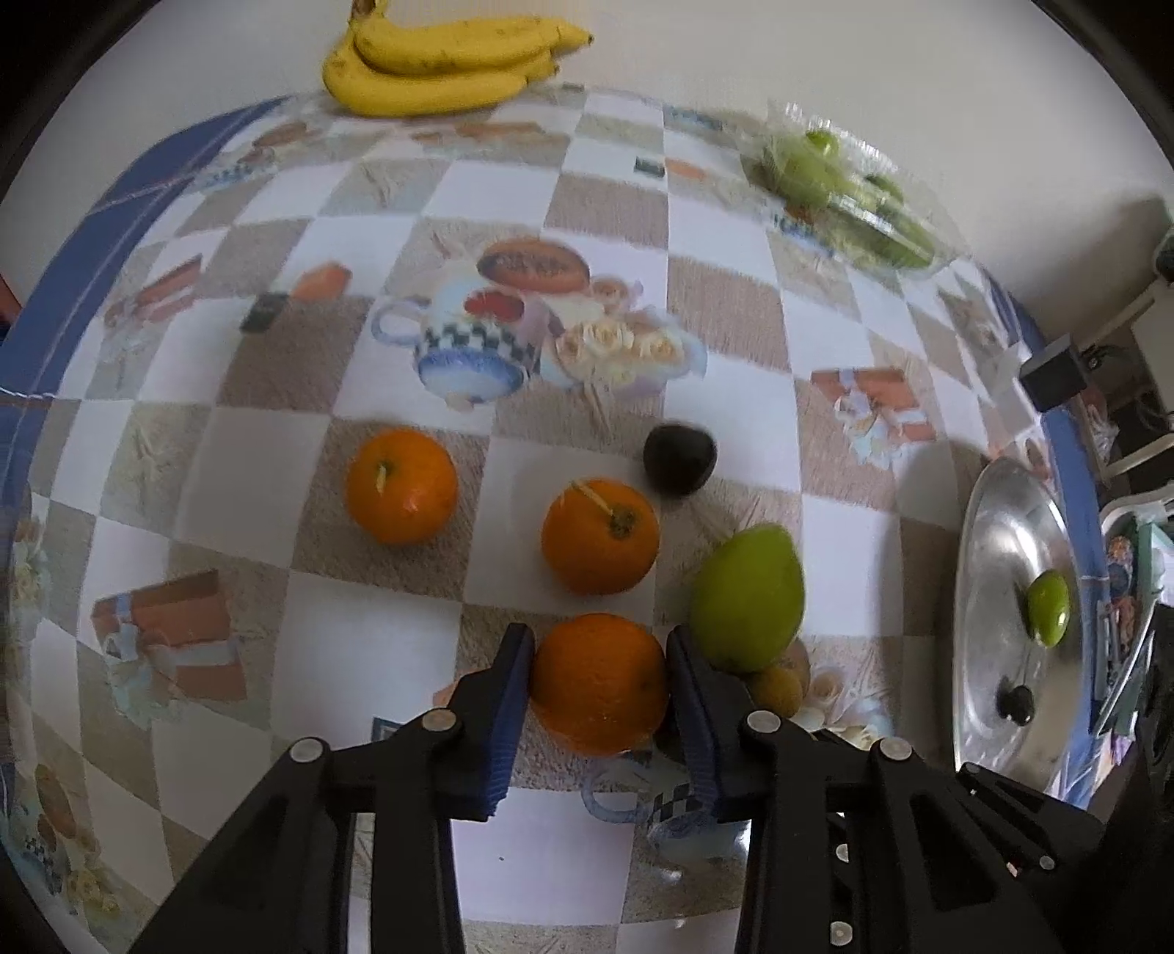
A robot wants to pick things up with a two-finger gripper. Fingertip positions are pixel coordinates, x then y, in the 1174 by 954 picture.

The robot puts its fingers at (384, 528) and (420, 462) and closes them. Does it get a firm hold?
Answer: No

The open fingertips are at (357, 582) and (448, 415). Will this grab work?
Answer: Yes

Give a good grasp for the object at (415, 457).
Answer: [[338, 547], [477, 448]]

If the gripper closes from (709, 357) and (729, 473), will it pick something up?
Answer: No

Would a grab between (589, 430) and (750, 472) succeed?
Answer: Yes

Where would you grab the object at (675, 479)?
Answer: [[624, 419], [717, 510]]

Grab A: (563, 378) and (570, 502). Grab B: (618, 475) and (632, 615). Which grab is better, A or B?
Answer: B

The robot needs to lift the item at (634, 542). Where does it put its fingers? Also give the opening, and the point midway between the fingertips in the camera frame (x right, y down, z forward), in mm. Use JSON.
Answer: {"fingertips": [[532, 484], [657, 605]], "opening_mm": 58, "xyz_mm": [0, 9, 149]}

